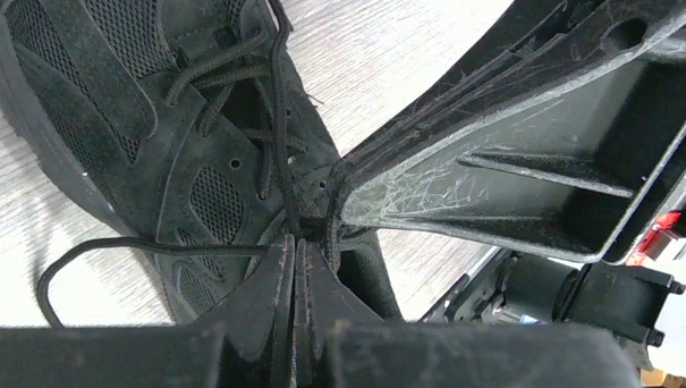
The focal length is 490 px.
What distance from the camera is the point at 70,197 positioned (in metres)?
0.20

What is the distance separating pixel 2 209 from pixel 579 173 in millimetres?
213

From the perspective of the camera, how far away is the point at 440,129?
0.413 ft

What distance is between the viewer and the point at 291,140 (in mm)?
178

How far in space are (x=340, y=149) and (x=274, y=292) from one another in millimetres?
234

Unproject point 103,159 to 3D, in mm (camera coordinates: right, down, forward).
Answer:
(-87, -12, 170)

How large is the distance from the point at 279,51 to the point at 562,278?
0.40 m

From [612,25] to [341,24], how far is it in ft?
0.66

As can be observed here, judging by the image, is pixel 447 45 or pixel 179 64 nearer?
pixel 179 64

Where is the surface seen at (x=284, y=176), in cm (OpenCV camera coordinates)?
(-2.1, -0.6, 17.1)

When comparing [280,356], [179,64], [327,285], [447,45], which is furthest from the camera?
[447,45]

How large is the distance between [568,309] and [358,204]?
1.322 feet

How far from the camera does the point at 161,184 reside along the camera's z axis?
0.561ft

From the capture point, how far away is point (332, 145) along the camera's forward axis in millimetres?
203

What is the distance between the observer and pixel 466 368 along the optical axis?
0.03 meters

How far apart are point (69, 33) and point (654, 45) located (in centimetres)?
16.1

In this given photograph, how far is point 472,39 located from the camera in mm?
400

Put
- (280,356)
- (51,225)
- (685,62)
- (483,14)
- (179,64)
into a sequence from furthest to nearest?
(483,14) > (51,225) > (179,64) > (685,62) > (280,356)

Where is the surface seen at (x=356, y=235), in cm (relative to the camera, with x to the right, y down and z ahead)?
(0.5, 1.7, 20.9)

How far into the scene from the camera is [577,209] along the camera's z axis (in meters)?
0.15

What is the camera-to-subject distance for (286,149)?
0.569ft

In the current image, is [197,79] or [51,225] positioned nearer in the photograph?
[197,79]

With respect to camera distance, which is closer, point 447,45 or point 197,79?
point 197,79
